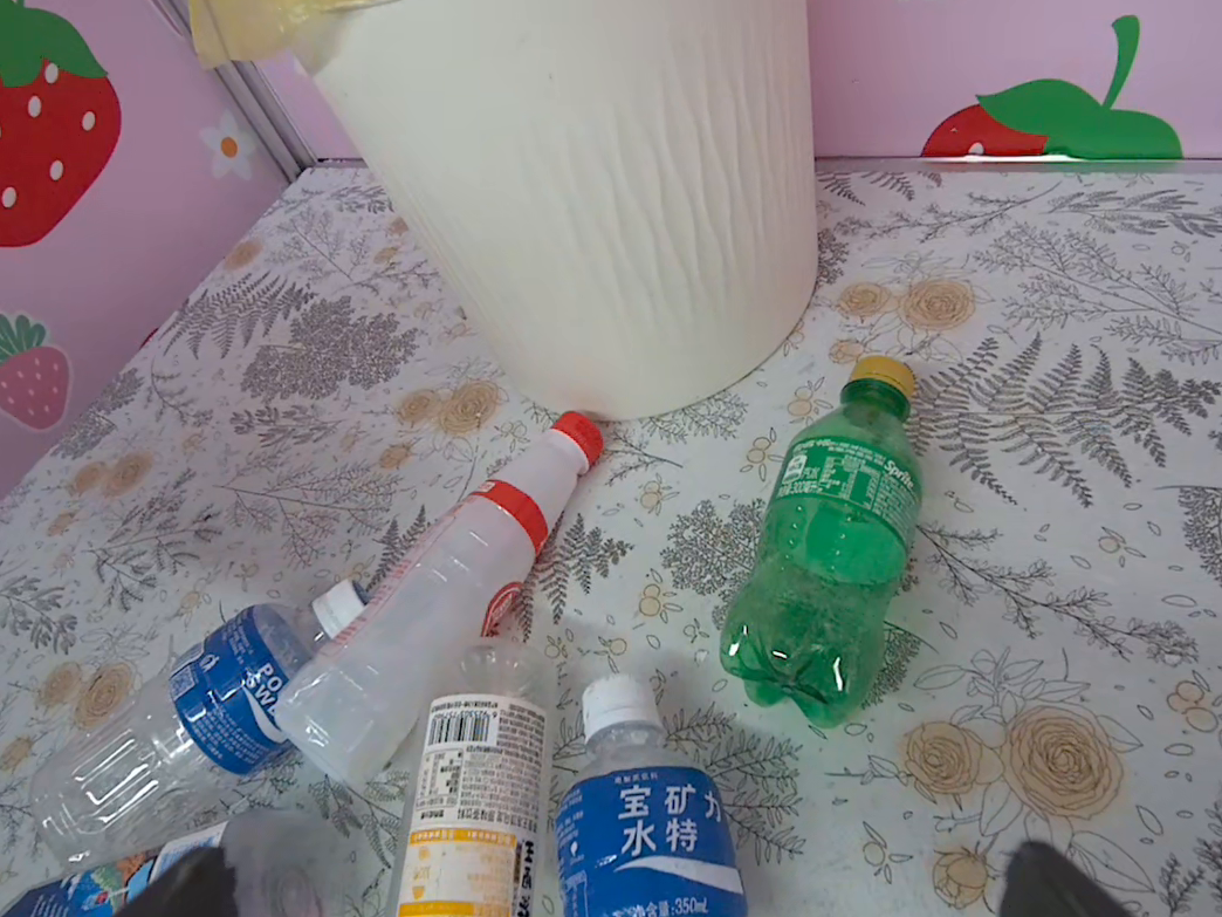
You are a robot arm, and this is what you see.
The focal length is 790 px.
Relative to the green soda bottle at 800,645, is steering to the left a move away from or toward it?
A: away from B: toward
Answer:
A
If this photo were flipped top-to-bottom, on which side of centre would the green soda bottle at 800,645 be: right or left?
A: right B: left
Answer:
A
